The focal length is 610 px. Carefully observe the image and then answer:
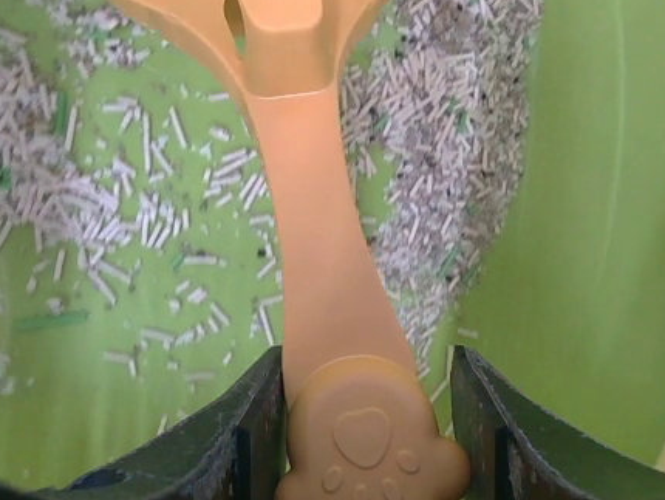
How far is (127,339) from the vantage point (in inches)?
7.82

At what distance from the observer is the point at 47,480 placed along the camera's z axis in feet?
0.645

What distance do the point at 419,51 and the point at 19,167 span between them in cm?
13.1

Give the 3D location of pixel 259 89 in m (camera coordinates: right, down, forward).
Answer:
(-0.018, -0.040, 0.157)

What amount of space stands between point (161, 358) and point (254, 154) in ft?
0.240

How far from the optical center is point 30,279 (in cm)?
19.2

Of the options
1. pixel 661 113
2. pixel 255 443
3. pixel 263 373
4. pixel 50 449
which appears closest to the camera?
pixel 255 443

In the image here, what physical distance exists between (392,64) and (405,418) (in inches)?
5.10

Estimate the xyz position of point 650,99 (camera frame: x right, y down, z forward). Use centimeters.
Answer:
(9.6, -4.5, 17.8)

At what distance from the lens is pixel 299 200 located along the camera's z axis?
0.488ft

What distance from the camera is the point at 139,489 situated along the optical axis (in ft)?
0.234

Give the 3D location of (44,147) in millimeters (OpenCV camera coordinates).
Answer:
(-86, -30, 190)

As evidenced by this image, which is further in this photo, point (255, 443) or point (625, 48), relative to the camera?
point (625, 48)

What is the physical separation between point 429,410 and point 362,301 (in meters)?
0.031

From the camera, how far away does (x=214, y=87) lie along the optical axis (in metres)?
0.198

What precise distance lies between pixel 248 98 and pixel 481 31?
9.9cm

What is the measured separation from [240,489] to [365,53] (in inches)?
6.04

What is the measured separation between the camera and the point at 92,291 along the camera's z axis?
0.196 meters

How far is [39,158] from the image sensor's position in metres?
0.191

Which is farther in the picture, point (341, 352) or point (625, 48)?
point (625, 48)

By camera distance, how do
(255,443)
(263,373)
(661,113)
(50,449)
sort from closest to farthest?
(255,443) → (263,373) → (661,113) → (50,449)

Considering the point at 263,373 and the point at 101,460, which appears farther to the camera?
the point at 101,460

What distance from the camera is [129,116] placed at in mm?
194
